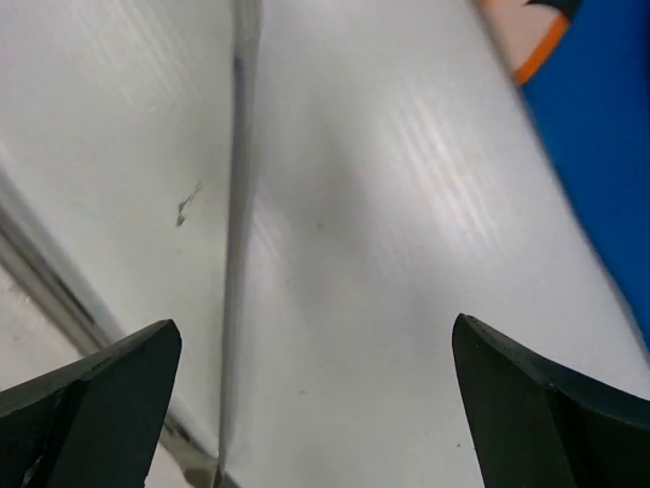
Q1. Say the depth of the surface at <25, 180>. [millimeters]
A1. 206 millimeters

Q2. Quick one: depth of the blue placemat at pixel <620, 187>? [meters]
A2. 0.210 meters

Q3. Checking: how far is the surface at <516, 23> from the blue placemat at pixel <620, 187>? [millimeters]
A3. 87 millimeters

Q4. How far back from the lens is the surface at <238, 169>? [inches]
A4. 8.1 inches

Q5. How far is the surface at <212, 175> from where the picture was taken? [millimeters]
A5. 208 millimeters

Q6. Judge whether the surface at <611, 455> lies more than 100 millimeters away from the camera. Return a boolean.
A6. false

